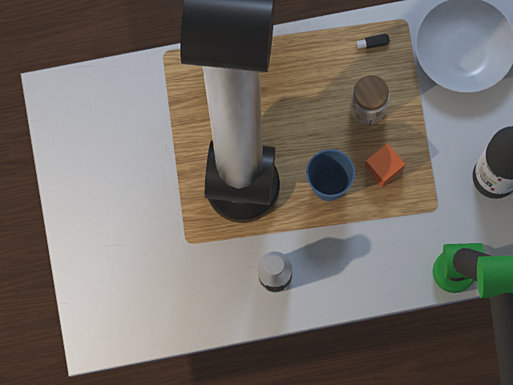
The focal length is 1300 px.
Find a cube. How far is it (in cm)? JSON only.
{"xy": [385, 165], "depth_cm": 213.2}
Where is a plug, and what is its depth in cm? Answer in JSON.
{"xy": [373, 41], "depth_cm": 220.9}
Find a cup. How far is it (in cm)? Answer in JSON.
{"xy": [330, 174], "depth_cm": 217.4}
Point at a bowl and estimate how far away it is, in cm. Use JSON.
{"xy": [465, 44], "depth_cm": 221.5}
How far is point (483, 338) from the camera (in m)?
2.719
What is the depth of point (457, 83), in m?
2.188
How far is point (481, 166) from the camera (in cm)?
207.3
